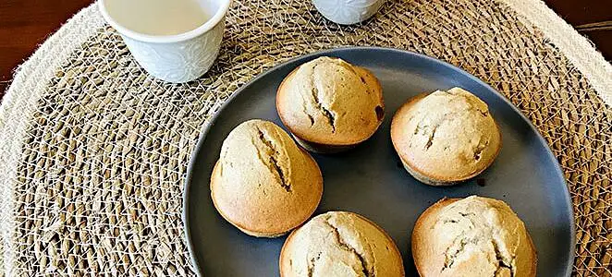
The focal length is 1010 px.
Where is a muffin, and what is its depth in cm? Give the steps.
Pixel: (264, 180)
Edge pixels: (235, 128), (291, 228)
Apparent size = sqrt((291 - 235)^2 + (228 - 128)^2) = 115 px
Physical size: about 6.6 cm
Distance from the camera = focal length * physical size / apparent size = 1010 * 6.6 / 115 = 58.0 cm
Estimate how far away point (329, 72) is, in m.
0.61
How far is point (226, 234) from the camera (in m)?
0.60
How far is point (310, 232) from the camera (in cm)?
55.7
